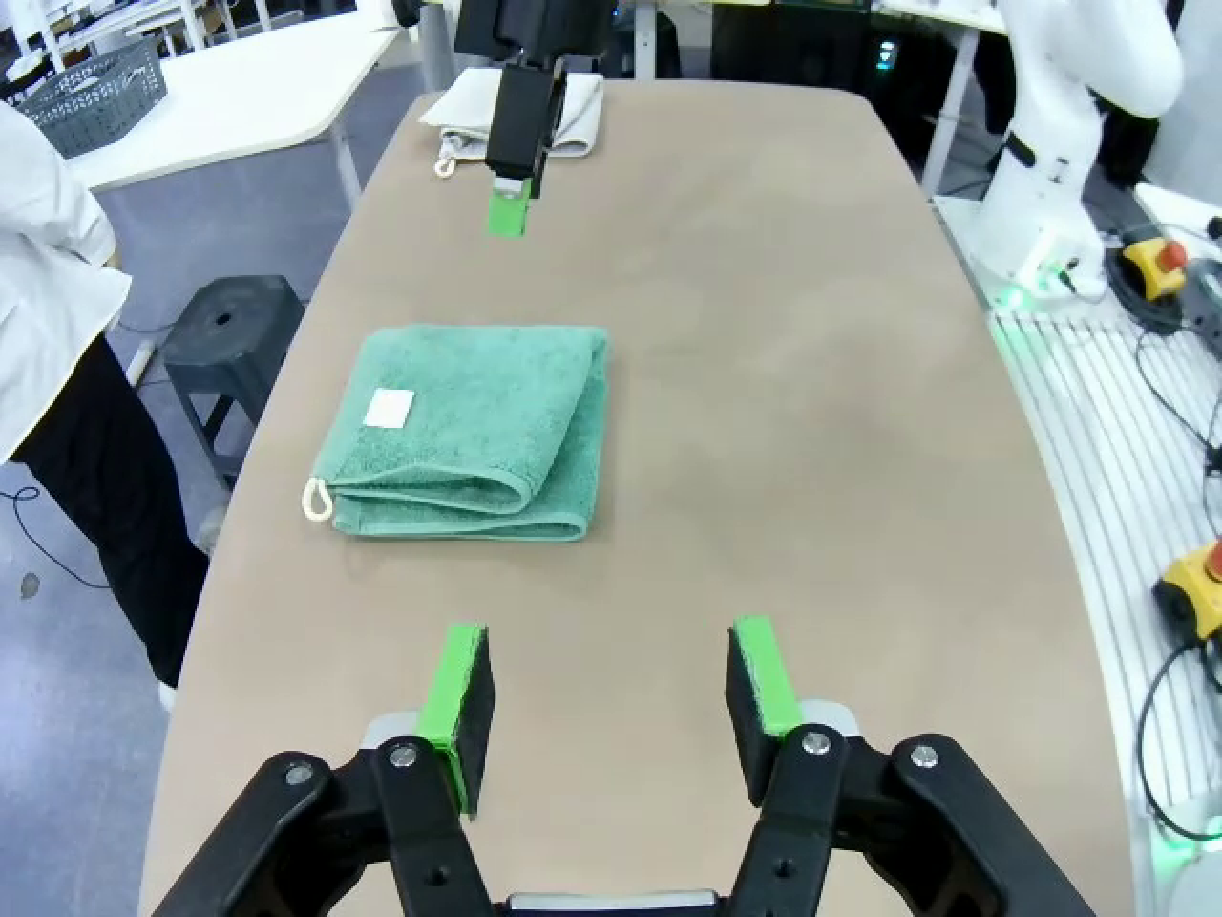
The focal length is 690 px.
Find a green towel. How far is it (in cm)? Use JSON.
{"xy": [493, 453], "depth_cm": 44.0}
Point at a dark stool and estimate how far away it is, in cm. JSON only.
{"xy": [226, 344], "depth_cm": 122.4}
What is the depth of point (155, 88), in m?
0.943
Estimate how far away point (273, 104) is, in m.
0.866
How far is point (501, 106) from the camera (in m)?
0.342
